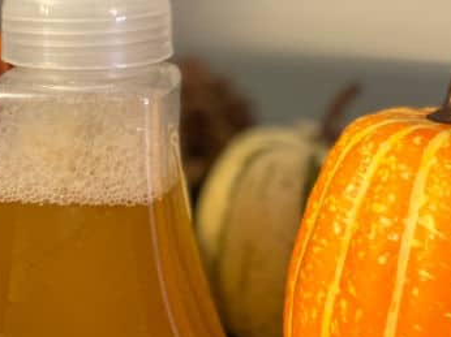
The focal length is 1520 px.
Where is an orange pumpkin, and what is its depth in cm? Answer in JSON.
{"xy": [449, 302], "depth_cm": 32.8}
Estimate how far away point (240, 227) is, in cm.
41.2
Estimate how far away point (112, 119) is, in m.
0.347
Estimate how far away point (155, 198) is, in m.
0.354
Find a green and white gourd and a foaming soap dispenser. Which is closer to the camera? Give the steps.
Green and white gourd: pixel (261, 221), depth ≈ 41.1 cm
Foaming soap dispenser: pixel (90, 198), depth ≈ 34.7 cm
Depths: 34.7 < 41.1
Answer: foaming soap dispenser
